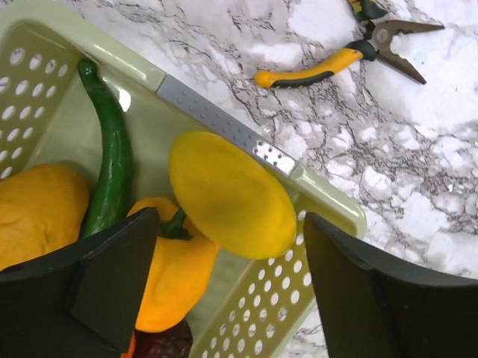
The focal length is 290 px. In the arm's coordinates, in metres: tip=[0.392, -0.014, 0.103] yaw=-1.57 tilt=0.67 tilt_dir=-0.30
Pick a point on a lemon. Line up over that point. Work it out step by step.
Lemon: at (232, 194)
Going straight down, the gripper lands at: (225, 213)
Offset right in the picture ≈ 0.003 m
Offset up in the picture ≈ 0.011 m
Picture right, in the arm's axes = (cos(yaw), sin(yaw)) = (cos(-1.57), sin(-1.57)) = (0.001, -1.000)
Picture up, in the arm's axes = (-sin(yaw), cos(yaw)) = (1.000, 0.001)
Move = offset right · picture right + offset up · picture up = 0.003 · (0.001, -1.000) + 0.011 · (1.000, 0.001) = (0.011, -0.003) m
Goal = tip + move = (0.392, -0.014) + (0.011, -0.003) = (0.403, -0.017) m
Length of the move = √(0.011² + (-0.003)²) = 0.011 m
Lined up before moving (within 0.02 m)? 0.011 < 0.02, so yes
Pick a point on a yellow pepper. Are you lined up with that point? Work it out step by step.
Yellow pepper: at (175, 269)
Going straight down, the gripper lands at: (225, 213)
Offset right in the picture ≈ -0.028 m
Offset up in the picture ≈ -0.037 m
Picture right, in the arm's axes = (cos(yaw), sin(yaw)) = (cos(-1.57), sin(-1.57)) = (0.001, -1.000)
Picture up, in the arm's axes = (-sin(yaw), cos(yaw)) = (1.000, 0.001)
Move = offset right · picture right + offset up · picture up = -0.028 · (0.001, -1.000) + (-0.037) · (1.000, 0.001) = (-0.037, 0.028) m
Goal = tip + move = (0.392, -0.014) + (-0.037, 0.028) = (0.355, 0.014) m
Length of the move = √((-0.037)² + 0.028²) = 0.046 m
Lined up (within 0.02 m)? 0.046 ≥ 0.02, so no
